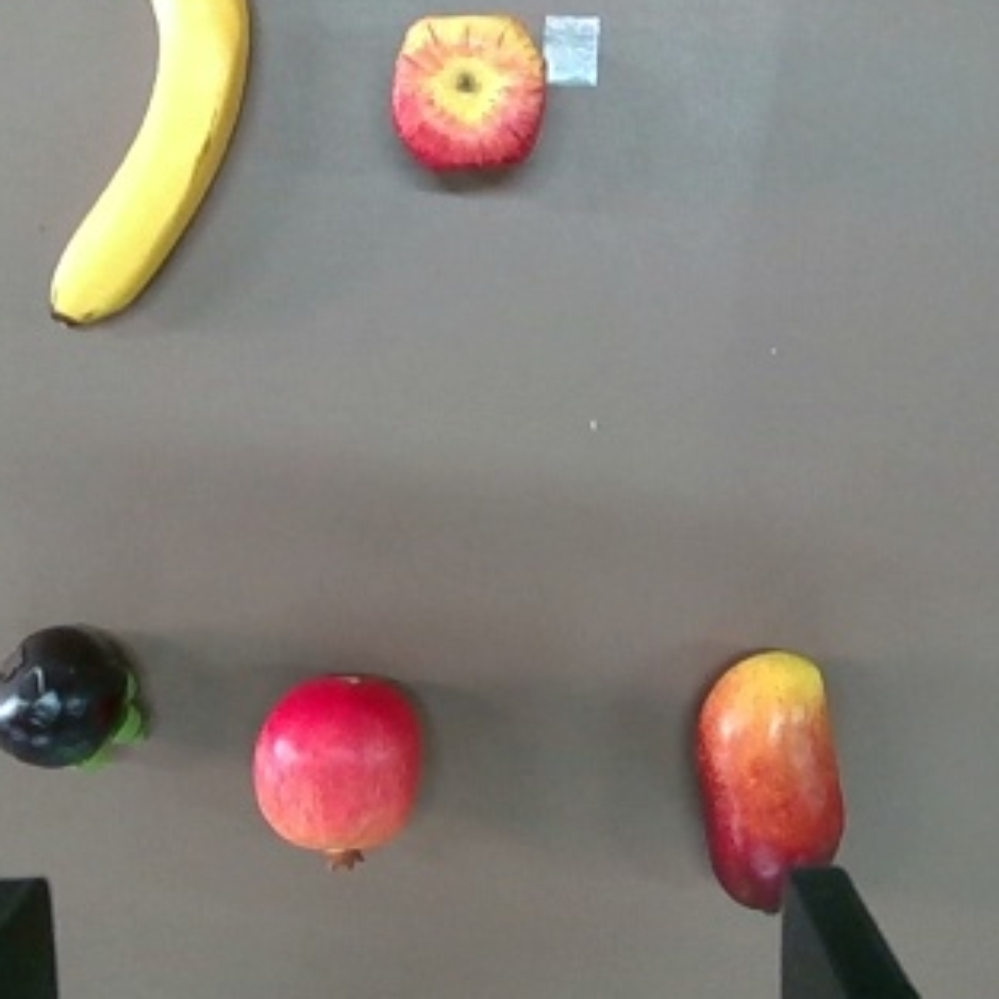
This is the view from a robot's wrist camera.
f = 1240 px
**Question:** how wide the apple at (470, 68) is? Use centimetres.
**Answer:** The breadth of the apple at (470, 68) is about 6.1 cm.

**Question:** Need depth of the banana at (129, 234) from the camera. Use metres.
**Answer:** Seen from the camera, the banana at (129, 234) lies at a depth of 0.529 m.

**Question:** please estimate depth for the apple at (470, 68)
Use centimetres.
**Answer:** From the lens, the apple at (470, 68) is about 50.0 cm away.

